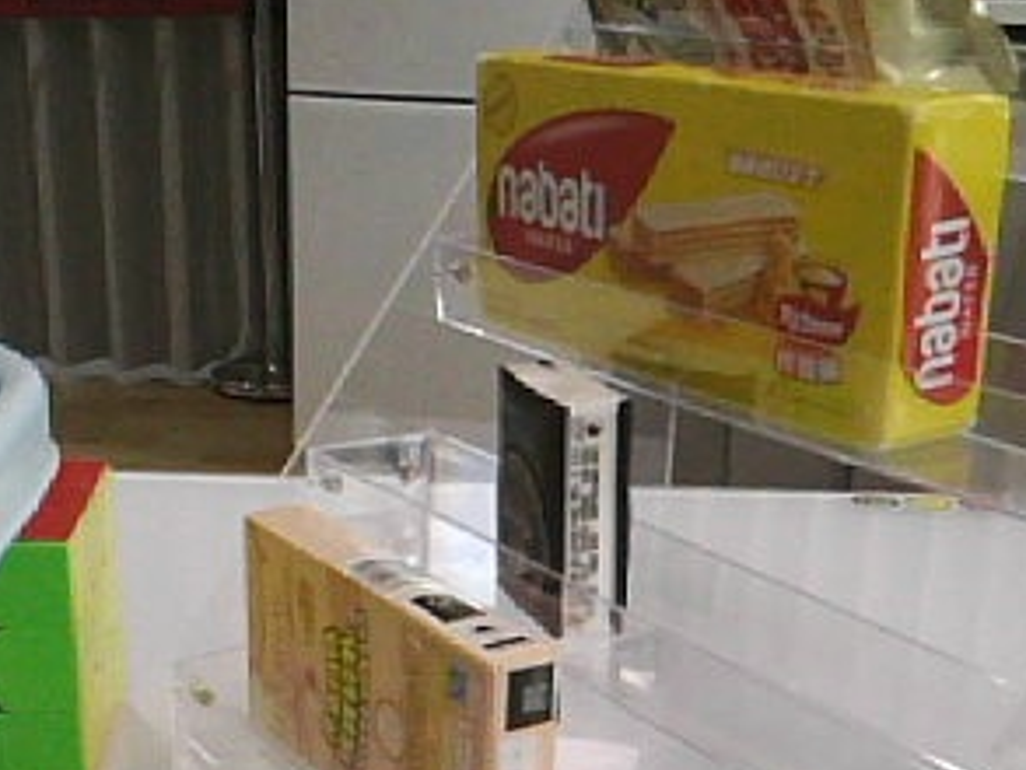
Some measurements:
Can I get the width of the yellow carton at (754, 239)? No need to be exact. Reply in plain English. Looks like 4 inches.
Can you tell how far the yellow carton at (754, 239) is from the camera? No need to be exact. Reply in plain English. 19 inches.
